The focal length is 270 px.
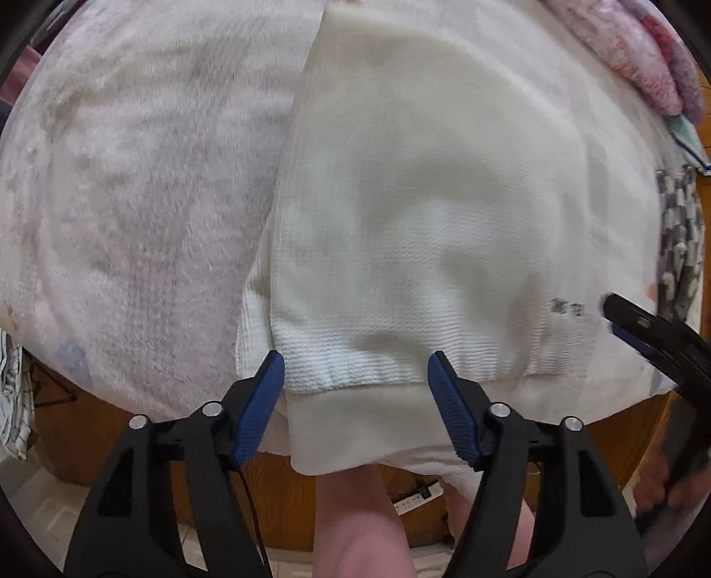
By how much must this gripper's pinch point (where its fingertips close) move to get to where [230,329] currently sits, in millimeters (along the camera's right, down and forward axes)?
(-65, -12, 1)

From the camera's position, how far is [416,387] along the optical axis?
12.7 cm

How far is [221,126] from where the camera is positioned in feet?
0.396

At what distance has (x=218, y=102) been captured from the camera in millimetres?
118

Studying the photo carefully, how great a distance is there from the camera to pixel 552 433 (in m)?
0.061

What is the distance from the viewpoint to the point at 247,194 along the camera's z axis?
0.127 metres

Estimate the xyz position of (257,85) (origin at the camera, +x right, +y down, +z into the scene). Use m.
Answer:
(-0.056, -0.113, 0.115)

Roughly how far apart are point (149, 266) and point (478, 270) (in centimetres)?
18.4

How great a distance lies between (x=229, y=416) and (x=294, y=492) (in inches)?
37.10

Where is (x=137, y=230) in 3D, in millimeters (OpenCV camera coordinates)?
(-134, -34, 125)

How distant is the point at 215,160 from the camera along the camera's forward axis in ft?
0.407

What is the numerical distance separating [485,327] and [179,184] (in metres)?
0.190

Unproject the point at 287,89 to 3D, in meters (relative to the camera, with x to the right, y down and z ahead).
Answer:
(-0.038, -0.108, 0.118)

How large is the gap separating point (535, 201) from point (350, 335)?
0.437 ft

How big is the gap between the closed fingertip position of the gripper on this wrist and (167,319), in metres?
0.111

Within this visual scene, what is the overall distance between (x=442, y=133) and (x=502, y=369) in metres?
0.136

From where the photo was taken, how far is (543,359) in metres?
0.141

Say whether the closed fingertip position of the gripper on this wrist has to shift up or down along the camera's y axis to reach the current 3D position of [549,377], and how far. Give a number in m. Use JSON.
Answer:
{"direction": "down", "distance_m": 0.026}

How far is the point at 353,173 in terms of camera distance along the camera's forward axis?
4.82 inches

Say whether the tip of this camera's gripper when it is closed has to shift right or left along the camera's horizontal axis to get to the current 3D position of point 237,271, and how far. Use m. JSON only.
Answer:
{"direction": "left", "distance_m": 0.060}

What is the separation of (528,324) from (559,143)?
14.2 centimetres

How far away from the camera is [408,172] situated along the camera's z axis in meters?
0.122
